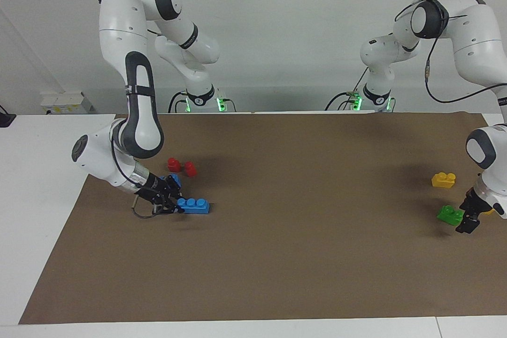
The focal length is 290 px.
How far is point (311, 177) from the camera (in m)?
1.054
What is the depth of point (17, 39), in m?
1.543
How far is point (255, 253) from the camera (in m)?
0.886
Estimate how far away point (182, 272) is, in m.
0.852
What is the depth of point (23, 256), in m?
0.869
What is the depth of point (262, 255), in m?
0.885
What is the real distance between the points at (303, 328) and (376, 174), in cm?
58.0
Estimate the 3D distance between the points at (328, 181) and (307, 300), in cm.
41.2
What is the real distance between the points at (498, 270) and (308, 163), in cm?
68.7
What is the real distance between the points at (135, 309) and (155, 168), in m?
0.479
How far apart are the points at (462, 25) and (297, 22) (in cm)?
100.5
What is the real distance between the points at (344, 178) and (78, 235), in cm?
89.4
